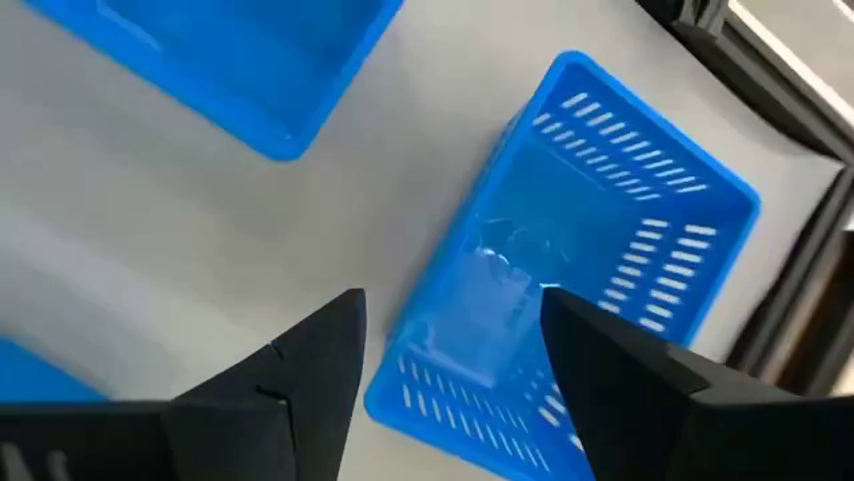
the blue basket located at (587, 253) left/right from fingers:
7.2 centimetres right
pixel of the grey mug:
Not in view
